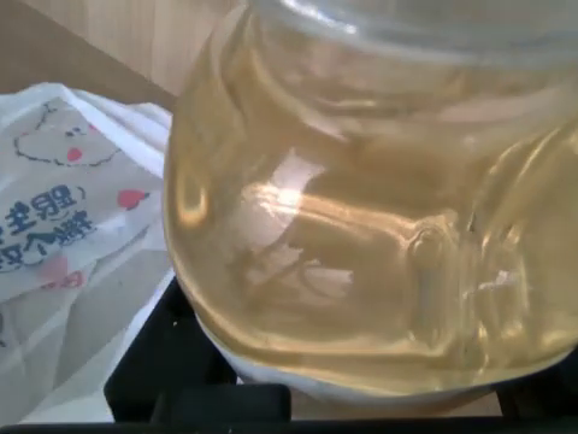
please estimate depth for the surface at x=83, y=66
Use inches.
roughly 20.1 in

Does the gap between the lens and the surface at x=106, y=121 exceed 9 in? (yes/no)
yes

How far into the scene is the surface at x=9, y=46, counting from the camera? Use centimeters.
roughly 49.5 cm

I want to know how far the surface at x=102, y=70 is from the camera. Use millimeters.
roughly 516 mm

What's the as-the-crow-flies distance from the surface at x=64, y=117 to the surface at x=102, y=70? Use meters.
roughly 0.230 m

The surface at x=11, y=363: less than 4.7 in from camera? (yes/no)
no

